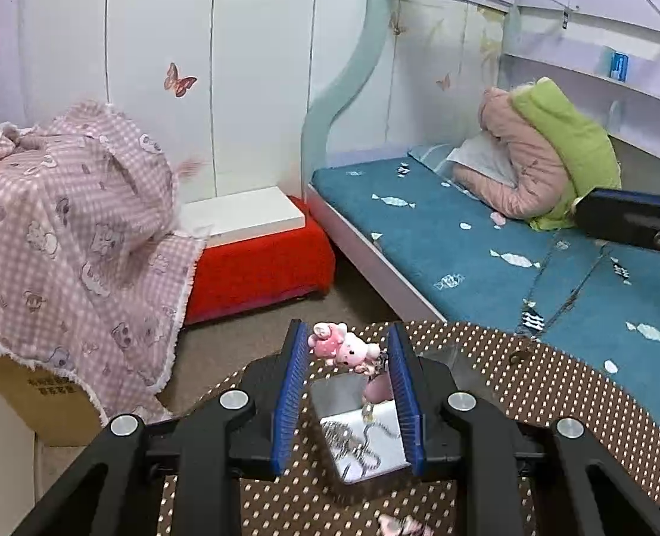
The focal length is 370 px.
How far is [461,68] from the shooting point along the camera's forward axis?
156.6cm

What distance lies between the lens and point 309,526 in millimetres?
242

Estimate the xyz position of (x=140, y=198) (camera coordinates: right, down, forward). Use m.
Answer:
(-0.561, -0.196, 0.964)

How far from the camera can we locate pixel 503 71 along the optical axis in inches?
65.17

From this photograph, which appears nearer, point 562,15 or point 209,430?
point 209,430

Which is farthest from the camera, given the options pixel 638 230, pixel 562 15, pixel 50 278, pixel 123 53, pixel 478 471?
pixel 562 15

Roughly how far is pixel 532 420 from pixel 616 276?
1015mm

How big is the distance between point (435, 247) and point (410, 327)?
71.9 centimetres

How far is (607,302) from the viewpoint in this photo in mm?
868

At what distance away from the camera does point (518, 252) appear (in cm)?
109.0

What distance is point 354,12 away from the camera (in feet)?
4.00

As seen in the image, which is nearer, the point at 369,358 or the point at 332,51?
the point at 369,358

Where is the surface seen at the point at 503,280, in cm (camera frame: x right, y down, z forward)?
(49.8, 4.3, 97.1)

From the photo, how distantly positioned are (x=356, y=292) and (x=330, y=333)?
4.769ft

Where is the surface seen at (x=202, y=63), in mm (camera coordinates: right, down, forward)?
(-474, -728, 1117)

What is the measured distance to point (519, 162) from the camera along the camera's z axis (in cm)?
120.3

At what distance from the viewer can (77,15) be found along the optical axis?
79.2cm

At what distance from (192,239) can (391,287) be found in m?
0.67

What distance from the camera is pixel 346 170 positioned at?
155.3 centimetres

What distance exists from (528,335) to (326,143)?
3.682ft

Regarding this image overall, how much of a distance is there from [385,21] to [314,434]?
5.040ft

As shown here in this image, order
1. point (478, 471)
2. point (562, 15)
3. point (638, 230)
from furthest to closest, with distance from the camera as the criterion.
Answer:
point (562, 15) → point (638, 230) → point (478, 471)

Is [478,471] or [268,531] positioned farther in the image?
[268,531]
